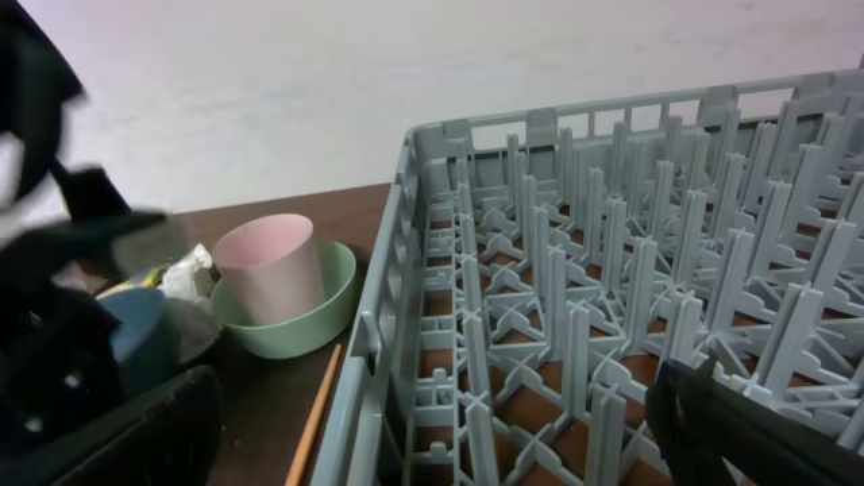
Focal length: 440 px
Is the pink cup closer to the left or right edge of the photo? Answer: left
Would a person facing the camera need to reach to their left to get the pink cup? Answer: no
